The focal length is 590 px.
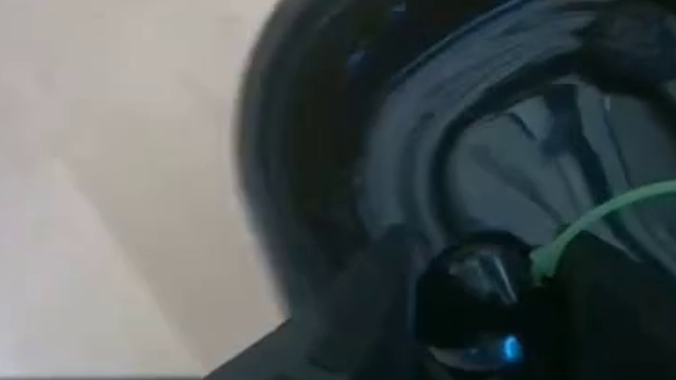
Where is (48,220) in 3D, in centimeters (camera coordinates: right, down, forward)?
(-9.3, 0.9, 21.2)

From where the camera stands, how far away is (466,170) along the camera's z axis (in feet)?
0.555

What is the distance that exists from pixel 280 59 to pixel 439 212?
0.060 metres

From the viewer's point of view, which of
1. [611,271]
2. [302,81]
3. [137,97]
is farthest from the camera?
[137,97]

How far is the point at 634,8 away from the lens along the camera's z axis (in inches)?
6.29

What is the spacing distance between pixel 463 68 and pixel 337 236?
6.1 centimetres

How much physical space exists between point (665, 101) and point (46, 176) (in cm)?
19.8

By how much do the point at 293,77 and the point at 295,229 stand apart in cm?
3.8

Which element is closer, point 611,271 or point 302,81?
point 611,271

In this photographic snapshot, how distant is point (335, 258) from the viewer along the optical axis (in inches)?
5.88

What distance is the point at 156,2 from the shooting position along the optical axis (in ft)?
0.710

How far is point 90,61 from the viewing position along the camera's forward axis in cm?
21.8

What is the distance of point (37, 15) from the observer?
227 mm

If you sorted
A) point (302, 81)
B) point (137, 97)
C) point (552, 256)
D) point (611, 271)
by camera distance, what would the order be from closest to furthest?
1. point (611, 271)
2. point (552, 256)
3. point (302, 81)
4. point (137, 97)

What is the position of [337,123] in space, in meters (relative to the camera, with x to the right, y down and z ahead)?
(0.000, -0.018, 0.164)

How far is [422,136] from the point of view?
171 millimetres

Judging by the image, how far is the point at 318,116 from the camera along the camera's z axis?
16.0 centimetres

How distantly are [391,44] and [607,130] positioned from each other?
66 mm

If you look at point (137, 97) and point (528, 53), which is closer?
point (528, 53)

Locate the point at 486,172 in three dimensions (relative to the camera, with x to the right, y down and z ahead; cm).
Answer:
(4.3, -0.5, 16.8)

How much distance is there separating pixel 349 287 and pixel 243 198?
0.065 metres

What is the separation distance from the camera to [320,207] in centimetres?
15.5

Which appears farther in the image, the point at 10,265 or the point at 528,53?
the point at 10,265
